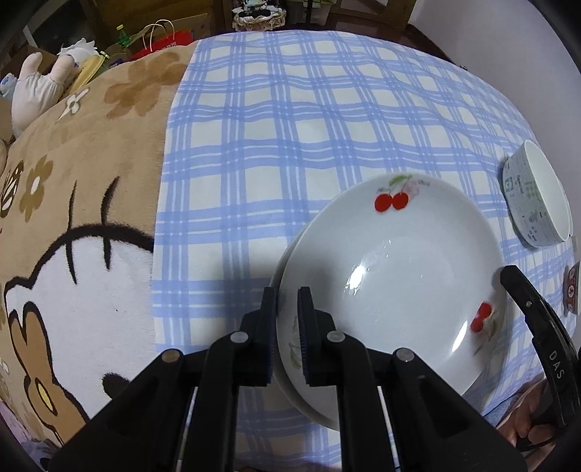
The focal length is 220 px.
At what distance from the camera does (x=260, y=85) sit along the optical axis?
0.208 m

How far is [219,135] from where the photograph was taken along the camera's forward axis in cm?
18.1

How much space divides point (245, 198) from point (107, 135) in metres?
0.216

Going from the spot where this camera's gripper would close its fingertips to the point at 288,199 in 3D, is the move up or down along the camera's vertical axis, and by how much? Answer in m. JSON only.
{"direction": "up", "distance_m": 0.064}

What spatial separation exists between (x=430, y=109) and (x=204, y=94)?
0.902 feet

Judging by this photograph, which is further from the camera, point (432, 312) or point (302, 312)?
point (432, 312)

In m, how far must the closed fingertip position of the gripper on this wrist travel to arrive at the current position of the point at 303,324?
0.042

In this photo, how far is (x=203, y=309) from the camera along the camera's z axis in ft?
0.500

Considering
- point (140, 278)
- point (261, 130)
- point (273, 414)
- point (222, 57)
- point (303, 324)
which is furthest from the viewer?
point (222, 57)

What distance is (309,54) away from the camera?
231 millimetres

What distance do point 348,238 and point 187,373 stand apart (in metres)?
0.121

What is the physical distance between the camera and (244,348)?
0.072 meters

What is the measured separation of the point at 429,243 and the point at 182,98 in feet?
0.908

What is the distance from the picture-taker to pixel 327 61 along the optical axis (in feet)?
0.745

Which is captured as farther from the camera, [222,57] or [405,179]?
[222,57]

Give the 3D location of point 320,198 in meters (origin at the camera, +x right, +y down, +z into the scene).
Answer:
(0.026, -0.031, 0.175)

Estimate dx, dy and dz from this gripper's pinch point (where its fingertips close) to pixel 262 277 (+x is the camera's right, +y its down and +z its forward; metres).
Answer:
(-0.018, -0.006, 0.030)

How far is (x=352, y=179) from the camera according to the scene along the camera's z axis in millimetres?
181

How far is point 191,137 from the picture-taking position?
0.179 m

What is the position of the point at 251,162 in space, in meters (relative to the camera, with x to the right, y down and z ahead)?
(-0.030, -0.062, 0.178)

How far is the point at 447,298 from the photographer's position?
0.467ft

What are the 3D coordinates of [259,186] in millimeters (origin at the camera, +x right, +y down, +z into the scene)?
(-23, -40, 174)

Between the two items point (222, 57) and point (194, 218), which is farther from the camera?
point (222, 57)

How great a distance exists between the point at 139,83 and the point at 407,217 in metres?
0.372

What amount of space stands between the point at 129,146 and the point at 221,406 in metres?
0.256

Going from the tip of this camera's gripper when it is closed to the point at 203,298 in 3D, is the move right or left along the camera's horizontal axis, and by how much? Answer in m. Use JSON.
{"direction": "left", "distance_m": 0.063}

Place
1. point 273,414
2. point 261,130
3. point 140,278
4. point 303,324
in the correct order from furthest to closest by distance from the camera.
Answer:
point 261,130 → point 140,278 → point 273,414 → point 303,324
